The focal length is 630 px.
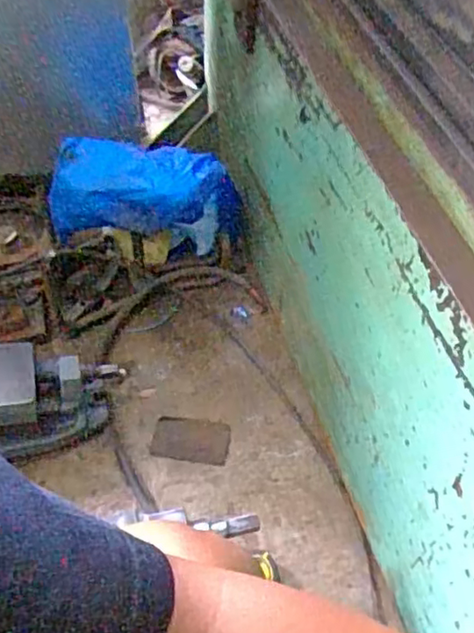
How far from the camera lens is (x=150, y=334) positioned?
3.747ft

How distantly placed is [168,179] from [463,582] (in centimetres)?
70.8

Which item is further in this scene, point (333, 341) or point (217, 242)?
point (217, 242)

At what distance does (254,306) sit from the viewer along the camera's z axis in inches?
46.50

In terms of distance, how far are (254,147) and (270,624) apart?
0.892m

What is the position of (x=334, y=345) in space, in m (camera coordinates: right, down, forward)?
(0.133, 0.039, 0.856)

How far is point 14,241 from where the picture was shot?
1.230 metres

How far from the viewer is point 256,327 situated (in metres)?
1.162

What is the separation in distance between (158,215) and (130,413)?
1.090ft

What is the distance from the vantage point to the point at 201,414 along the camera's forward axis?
1034 mm

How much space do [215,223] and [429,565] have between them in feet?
2.330

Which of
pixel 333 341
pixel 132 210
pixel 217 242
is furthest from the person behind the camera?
pixel 217 242

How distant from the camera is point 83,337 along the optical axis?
111.6 cm

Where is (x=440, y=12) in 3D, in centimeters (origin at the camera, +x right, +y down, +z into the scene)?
(19.2, -28.6, 60.4)

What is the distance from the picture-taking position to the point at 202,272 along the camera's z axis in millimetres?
1206

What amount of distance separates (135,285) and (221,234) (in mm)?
185

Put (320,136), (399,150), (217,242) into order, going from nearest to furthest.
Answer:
(399,150), (320,136), (217,242)

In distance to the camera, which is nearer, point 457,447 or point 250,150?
point 457,447

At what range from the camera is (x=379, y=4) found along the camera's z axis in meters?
0.710

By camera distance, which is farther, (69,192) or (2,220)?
(2,220)

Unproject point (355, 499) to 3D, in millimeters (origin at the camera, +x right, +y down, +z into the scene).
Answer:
(172, 265, 902)

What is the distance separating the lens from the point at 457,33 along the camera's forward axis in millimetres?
583

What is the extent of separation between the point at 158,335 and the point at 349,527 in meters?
0.471
